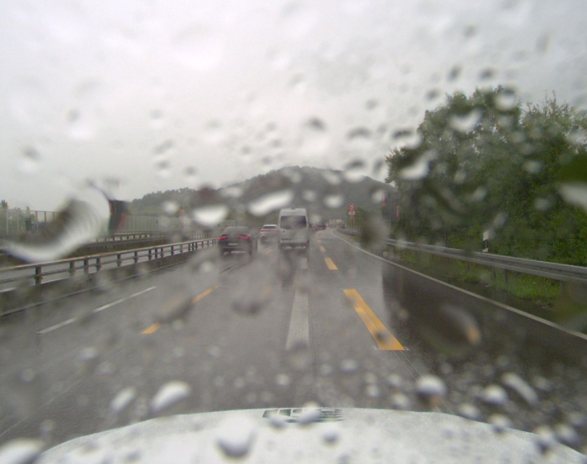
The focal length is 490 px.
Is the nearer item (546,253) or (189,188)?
(546,253)

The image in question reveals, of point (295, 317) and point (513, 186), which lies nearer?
point (295, 317)

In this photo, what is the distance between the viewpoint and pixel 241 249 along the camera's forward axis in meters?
25.3

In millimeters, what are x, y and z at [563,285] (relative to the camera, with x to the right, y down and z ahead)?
(5992, 1150, 10815)

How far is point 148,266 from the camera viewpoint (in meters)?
19.1

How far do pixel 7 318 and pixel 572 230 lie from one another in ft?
50.1

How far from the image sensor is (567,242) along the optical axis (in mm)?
15668

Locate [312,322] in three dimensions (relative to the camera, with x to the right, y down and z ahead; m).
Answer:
(0.33, 1.46, 8.12)

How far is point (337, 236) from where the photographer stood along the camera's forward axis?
178ft

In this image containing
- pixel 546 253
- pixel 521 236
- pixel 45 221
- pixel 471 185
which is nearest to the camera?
pixel 546 253

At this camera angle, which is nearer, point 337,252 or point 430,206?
point 430,206

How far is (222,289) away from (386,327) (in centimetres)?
602

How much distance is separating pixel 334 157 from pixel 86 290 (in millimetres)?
43461

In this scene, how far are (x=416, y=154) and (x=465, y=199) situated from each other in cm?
866

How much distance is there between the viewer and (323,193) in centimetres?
5410

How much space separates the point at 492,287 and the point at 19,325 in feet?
34.1

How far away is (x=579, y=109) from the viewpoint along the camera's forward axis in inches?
625

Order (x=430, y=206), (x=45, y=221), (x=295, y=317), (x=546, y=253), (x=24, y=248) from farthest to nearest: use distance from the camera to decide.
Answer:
1. (x=45, y=221)
2. (x=430, y=206)
3. (x=546, y=253)
4. (x=24, y=248)
5. (x=295, y=317)

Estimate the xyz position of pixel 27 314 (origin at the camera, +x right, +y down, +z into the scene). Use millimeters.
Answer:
(-5415, 1663, 10105)

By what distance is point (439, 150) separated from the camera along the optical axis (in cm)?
3647

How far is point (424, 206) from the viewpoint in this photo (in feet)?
110

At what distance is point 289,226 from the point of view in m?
29.1

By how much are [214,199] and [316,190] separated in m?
11.2
